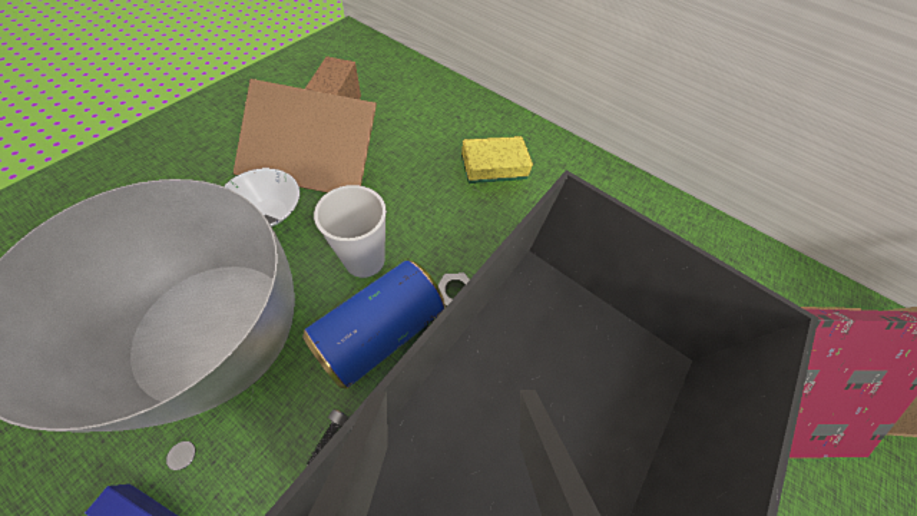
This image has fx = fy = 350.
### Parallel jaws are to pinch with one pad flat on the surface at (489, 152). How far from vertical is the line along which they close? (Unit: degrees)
0

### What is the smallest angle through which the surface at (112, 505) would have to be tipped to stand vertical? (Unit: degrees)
90

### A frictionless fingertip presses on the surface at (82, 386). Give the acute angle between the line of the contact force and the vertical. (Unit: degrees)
74

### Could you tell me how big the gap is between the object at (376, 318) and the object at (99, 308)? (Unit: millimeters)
14

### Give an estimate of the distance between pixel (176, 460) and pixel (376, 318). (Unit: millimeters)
204

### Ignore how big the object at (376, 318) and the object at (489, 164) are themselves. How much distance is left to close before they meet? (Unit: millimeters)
166

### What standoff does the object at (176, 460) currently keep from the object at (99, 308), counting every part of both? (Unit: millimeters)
25

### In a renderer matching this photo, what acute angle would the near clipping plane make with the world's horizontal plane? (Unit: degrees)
30

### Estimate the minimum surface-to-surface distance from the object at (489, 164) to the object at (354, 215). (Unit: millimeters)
152

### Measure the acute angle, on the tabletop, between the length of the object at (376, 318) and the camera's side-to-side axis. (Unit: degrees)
42

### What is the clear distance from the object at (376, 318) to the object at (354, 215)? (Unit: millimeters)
23

